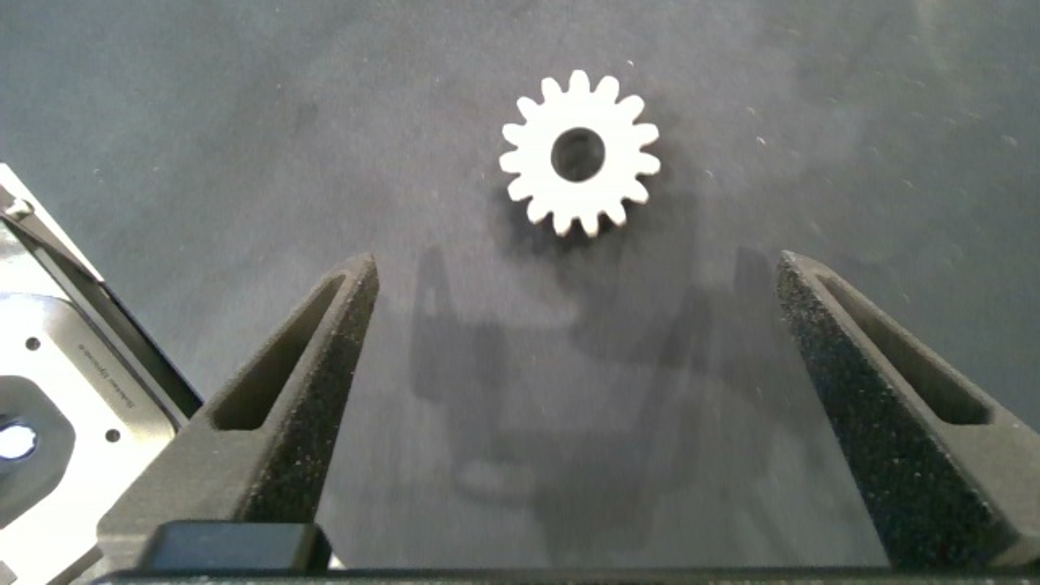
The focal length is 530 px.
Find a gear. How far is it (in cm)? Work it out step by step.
Pixel: (580, 158)
Edge pixels: (577, 219), (584, 71)
Apparent size = sqrt((584 - 577)**2 + (219 - 71)**2) = 148 px
Actual size ~ 3.7 cm
Depth = focal length * actual size / apparent size = 530 * 3.7 / 148 = 13.2 cm
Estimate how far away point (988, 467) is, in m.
0.07
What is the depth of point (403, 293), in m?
0.18
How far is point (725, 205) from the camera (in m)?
0.16
